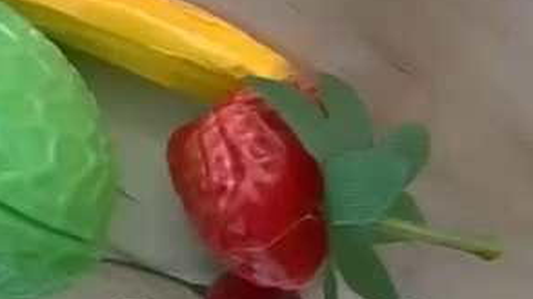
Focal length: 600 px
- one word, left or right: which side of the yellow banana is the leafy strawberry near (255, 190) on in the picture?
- right
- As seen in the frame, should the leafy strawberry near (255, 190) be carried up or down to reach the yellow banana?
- up
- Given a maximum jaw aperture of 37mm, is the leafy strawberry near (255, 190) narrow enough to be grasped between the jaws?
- yes
